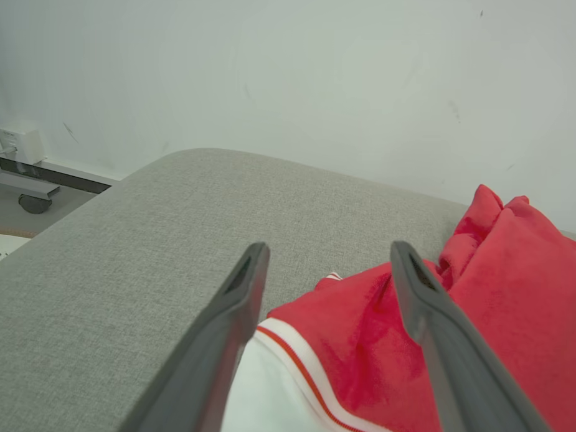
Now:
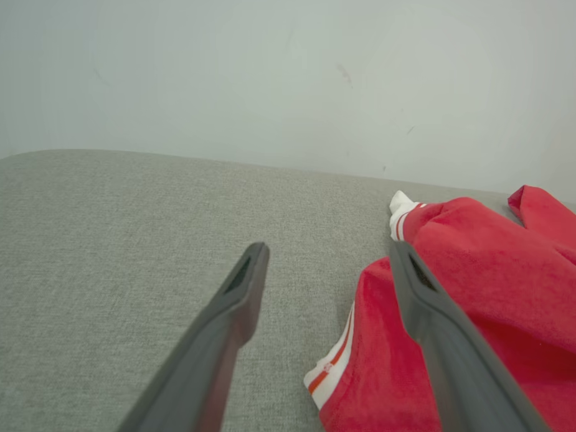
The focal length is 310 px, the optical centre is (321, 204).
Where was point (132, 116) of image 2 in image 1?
[263, 126]
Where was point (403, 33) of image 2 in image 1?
[518, 75]
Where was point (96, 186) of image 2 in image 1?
[263, 181]
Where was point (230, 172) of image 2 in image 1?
[356, 183]
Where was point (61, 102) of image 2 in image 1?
[212, 109]
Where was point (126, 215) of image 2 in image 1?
[291, 205]
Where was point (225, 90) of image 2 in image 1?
[343, 113]
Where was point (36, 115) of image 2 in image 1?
[190, 117]
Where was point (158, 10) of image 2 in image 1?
[303, 43]
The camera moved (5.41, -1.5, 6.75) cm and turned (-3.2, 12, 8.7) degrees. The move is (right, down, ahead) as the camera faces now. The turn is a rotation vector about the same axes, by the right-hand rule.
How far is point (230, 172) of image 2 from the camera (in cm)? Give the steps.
In image 1: (356, 183)
Lens distortion: small
With the camera's turn undone = (356, 183) rotated by (3.2, -12, -8.7) degrees = (286, 165)
Parallax in x = 286 − 230 = 56 px
Pixels from centre = 286 − 321 = -35 px
Depth = (focal length × move right − pixels from centre × move ahead) ÷ parallax = (310 × 5.41 − (-35) × 6.75) ÷ 56 = (1677.1 − (-236.25)) ÷ 56 = 1913.35 ÷ 56 = 34.2 cm
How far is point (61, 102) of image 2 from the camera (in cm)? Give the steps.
In image 1: (212, 109)
Lens distortion: too large to triangulate
Estimated depth ≈ 53.0 cm
